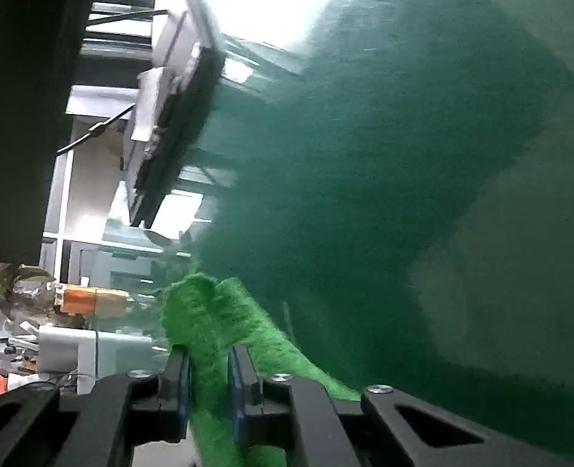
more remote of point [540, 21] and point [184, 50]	Point [184, 50]
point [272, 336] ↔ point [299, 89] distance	13 centimetres
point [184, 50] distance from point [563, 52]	33 centimetres
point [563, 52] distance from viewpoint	10 centimetres
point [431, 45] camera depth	14 centimetres
